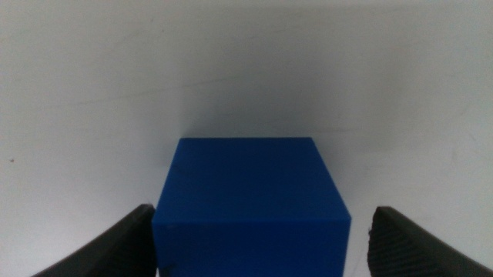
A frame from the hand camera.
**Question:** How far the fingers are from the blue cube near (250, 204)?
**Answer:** 21 millimeters.

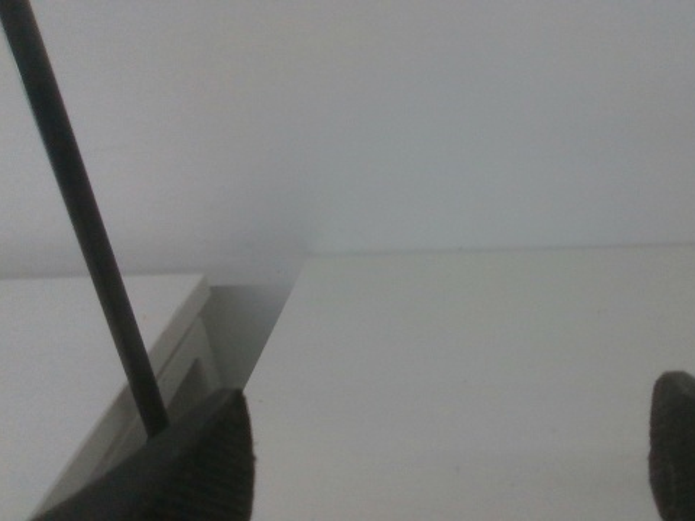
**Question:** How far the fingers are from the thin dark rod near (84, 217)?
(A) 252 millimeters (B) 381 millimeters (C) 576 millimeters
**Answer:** B

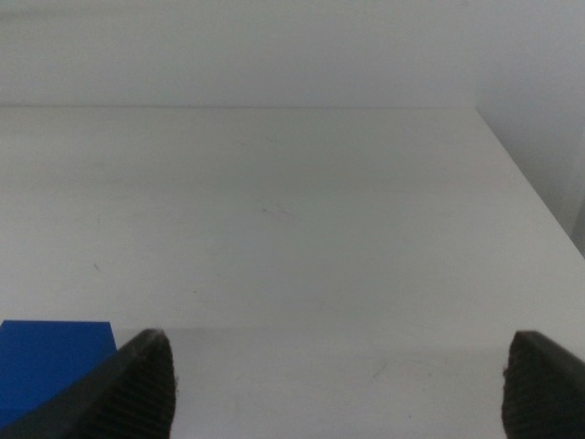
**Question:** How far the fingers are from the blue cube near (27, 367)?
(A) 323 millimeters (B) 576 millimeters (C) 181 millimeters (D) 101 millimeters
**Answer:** C

